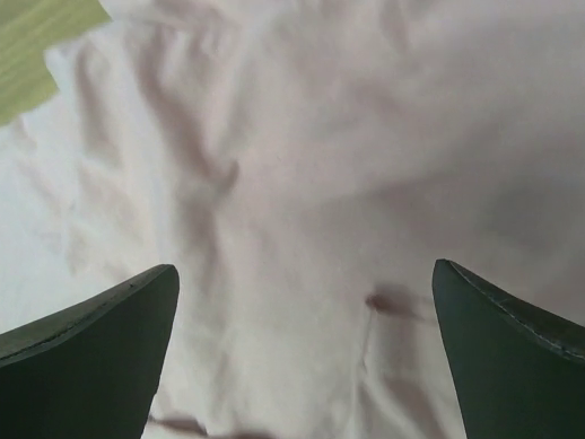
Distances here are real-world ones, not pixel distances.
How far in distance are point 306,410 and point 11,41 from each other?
0.906 feet

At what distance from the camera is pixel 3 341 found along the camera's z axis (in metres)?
0.087

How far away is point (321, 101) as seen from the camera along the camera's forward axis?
181 millimetres

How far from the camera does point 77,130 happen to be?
26.6 centimetres

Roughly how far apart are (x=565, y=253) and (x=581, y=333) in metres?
0.077

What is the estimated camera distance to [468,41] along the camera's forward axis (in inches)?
5.80

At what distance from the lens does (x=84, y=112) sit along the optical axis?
0.258 meters

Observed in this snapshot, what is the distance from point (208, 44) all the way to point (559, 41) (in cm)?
14.2

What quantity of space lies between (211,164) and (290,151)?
1.81 inches

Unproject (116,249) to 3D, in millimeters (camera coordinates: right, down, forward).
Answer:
(-106, 18, 276)

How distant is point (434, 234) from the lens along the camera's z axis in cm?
17.1

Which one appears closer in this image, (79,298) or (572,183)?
(572,183)

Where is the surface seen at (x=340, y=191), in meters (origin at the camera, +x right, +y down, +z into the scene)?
(0.020, -0.012, 0.187)

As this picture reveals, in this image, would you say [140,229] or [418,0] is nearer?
[418,0]

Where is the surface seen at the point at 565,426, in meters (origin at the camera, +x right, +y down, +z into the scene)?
(0.043, 0.033, 0.068)

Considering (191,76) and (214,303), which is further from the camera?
(214,303)

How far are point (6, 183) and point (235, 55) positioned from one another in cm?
22.1

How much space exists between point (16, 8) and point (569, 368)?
321 mm

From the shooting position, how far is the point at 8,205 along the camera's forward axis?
32.8 cm

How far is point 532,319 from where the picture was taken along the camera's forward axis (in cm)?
9.0

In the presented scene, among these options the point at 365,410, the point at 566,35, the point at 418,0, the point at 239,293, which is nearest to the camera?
the point at 566,35

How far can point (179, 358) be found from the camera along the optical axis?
0.899 feet

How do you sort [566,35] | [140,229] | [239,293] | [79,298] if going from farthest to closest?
[79,298]
[140,229]
[239,293]
[566,35]
